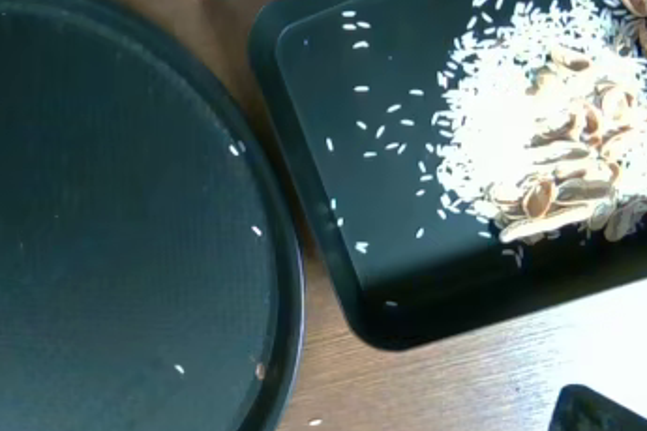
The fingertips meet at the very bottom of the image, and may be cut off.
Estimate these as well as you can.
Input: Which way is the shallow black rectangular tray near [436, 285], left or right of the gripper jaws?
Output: To line up with the shallow black rectangular tray near [436, 285], the gripper must shift right.
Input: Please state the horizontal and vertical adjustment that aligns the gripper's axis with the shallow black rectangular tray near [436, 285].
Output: Aligning the claw with the shallow black rectangular tray near [436, 285] in the tool frame takes 0.098 meters right and 0.116 meters down.
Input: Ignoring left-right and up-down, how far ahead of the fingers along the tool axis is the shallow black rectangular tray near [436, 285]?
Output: Only counting the approach direction, the shallow black rectangular tray near [436, 285] is forward of the fingertip plane by 0.214 meters.
